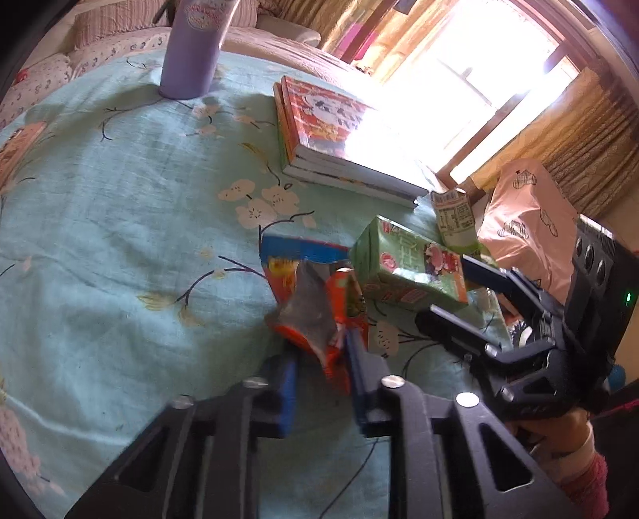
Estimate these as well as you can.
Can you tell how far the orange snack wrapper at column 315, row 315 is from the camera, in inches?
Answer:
~4.0 in
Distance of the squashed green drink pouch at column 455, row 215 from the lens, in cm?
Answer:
~24.8 cm
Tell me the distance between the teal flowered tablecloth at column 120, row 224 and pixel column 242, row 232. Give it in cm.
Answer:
~7.9 cm
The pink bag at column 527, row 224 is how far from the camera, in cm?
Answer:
~98.0 cm
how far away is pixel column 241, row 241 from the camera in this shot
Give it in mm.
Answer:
~141 mm
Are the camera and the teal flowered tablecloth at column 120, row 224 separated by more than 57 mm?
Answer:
yes
